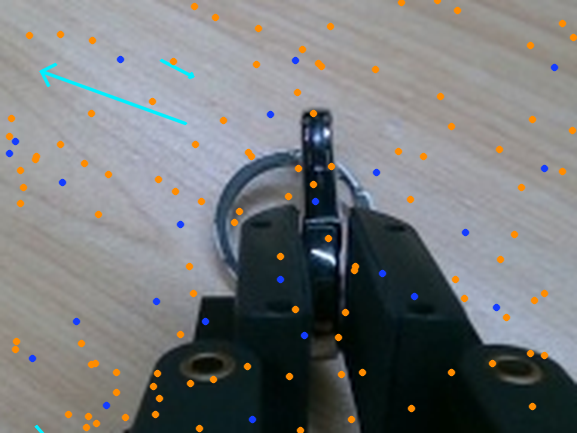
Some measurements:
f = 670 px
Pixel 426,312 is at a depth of 3 inches.
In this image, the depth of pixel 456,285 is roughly 5 inches.
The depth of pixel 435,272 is 3 inches.
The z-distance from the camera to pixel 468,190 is 5 inches.
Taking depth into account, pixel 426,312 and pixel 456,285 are 2 inches apart.
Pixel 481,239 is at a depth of 5 inches.
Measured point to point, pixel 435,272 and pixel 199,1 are 4 inches apart.
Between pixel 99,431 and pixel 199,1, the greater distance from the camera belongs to pixel 199,1.
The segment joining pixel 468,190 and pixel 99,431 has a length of 3 inches.
